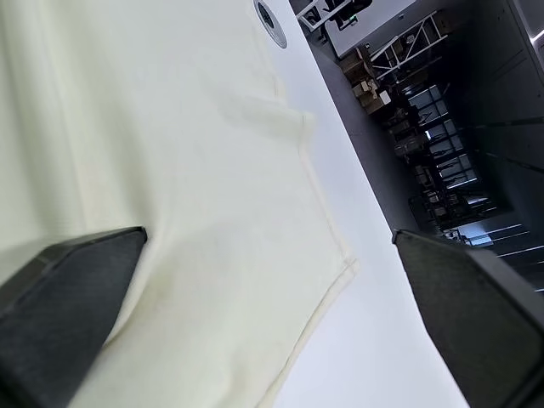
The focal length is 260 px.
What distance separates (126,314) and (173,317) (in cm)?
1.8

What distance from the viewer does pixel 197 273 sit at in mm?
112

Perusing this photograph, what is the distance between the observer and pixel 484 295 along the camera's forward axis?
55mm

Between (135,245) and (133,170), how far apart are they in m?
0.038

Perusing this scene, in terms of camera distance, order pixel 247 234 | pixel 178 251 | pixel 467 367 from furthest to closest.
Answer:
pixel 247 234
pixel 178 251
pixel 467 367

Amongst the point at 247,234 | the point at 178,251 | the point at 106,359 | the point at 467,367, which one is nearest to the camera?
the point at 467,367

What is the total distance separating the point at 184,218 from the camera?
11.5cm

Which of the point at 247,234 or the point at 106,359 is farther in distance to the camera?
the point at 247,234

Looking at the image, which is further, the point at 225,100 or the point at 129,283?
the point at 225,100

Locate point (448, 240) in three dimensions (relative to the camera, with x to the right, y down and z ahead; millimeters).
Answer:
(48, 6, 71)

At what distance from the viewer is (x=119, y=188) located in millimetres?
100

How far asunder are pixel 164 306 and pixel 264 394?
6.4 centimetres

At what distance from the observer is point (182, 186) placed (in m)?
0.121

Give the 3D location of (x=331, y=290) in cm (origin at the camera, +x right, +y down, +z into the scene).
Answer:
(4.8, 5.6, 20.3)

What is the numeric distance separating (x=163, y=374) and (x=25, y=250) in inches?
2.36

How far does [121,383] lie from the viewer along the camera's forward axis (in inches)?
3.26

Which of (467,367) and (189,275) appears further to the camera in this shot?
(189,275)

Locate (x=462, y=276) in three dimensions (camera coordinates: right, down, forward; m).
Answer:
(0.046, 0.014, 0.061)

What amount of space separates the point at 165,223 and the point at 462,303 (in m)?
0.102

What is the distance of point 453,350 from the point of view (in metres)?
0.065

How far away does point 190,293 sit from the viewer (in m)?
0.107

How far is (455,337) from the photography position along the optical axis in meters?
0.065
